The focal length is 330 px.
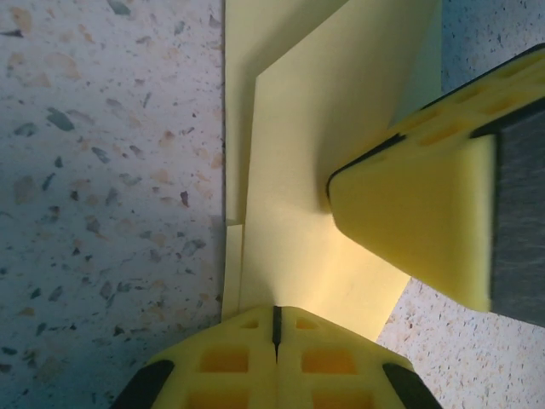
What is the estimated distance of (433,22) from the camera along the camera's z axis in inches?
4.93

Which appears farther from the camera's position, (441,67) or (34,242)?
(441,67)

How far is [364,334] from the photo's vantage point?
118 mm

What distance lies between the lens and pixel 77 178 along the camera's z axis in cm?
6.6

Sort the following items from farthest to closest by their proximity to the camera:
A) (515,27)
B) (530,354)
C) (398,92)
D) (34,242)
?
(530,354)
(515,27)
(398,92)
(34,242)

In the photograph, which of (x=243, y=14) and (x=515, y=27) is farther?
(x=515, y=27)

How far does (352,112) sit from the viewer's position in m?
0.103

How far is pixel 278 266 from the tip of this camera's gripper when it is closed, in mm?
17

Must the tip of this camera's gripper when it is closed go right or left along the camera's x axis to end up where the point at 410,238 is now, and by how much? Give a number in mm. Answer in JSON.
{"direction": "right", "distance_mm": 28}

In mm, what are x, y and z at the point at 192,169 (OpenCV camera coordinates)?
(-19, -8, 80)

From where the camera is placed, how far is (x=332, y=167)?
0.326ft

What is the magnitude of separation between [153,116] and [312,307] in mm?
70

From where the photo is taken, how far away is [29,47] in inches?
2.38

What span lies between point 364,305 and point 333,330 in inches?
1.79

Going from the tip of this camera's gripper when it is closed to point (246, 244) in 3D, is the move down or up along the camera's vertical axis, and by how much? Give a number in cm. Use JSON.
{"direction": "up", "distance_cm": 2.3}

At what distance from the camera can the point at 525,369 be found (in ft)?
0.698

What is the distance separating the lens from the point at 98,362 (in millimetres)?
71

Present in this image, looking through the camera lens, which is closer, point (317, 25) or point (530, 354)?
point (317, 25)

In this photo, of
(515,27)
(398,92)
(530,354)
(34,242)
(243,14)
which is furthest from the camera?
(530,354)

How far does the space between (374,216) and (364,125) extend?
4.2 cm

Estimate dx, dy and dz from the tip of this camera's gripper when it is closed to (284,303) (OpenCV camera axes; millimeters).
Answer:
(2, -5, 3)

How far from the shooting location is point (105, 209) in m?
0.069

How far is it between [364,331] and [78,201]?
0.328ft

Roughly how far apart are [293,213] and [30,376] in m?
0.068

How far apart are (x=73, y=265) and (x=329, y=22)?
9.0 cm

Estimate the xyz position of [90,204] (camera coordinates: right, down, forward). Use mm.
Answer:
(-37, 0, 68)

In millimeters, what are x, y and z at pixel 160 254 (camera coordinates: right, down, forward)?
(-26, 12, 77)
